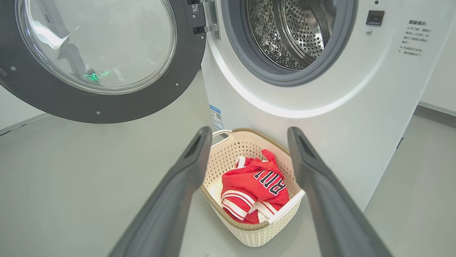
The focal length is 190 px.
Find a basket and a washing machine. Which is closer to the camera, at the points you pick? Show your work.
Basket: at (244, 143), depth ≈ 61.9 cm
Washing machine: at (134, 44), depth ≈ 44.6 cm
Compare the depths: 44.6 < 61.9
Closer to the camera: washing machine
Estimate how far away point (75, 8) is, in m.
0.360
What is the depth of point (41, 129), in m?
1.033
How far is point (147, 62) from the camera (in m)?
0.477
